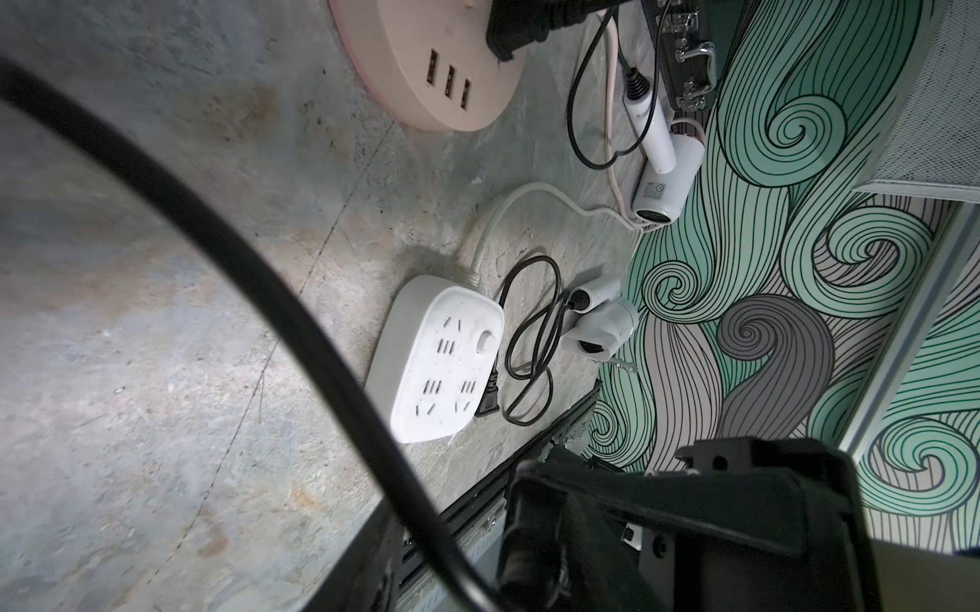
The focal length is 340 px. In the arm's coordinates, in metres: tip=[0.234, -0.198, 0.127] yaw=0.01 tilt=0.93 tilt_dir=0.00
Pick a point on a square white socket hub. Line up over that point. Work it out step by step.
Square white socket hub: at (444, 326)
Going straight down, the gripper lands at: (275, 354)
Error right in the image ~ 0.080 m
Error up in the image ~ -0.012 m, ignoring height (the point only appears above the landing spot because of the viewpoint)
Image right, in the arm's axes = (cos(yaw), sin(yaw)) = (cos(0.01), sin(0.01)) = (1.000, 0.010)
Image up, in the arm's axes = (-sin(yaw), cos(yaw)) = (-0.010, 1.000)
Move = error right * image right + error up * image up = 0.080 * (1.000, 0.010) + (-0.012) * (-0.010, 1.000) = (0.080, -0.011) m
Goal = tip + move = (0.234, -0.198) + (0.080, -0.011) = (0.314, -0.209) m
Length of the move = sqrt(0.080**2 + (-0.011)**2) = 0.081 m
Lined up already (within 0.02 m)? 0.081 >= 0.02, so no
